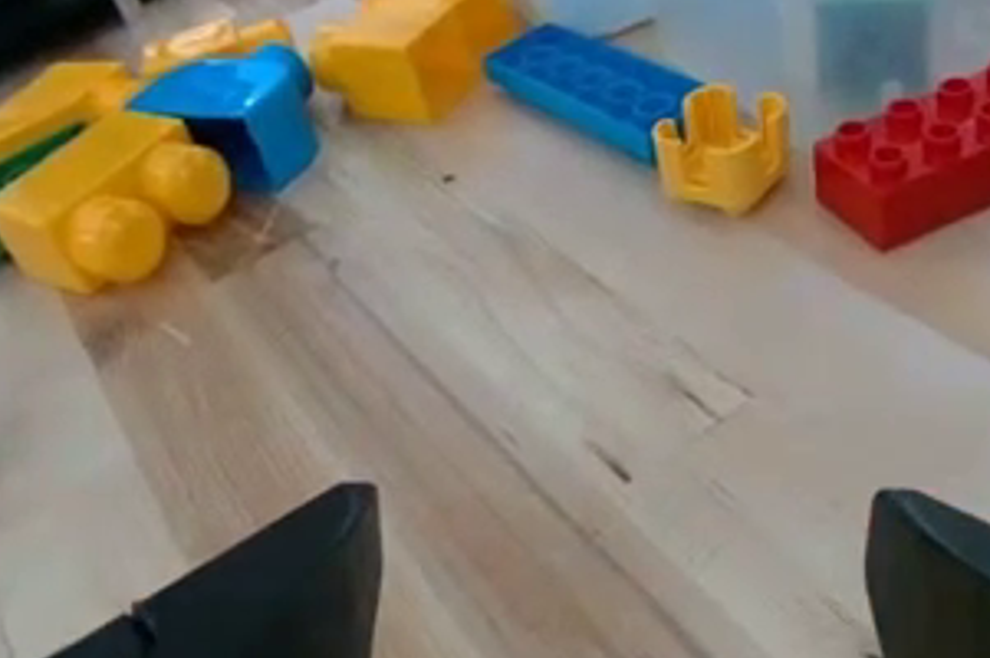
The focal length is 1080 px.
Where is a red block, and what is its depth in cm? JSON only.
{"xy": [962, 146], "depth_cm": 27.4}
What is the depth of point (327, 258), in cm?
34.2
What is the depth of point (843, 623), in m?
0.20
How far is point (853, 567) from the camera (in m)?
0.21
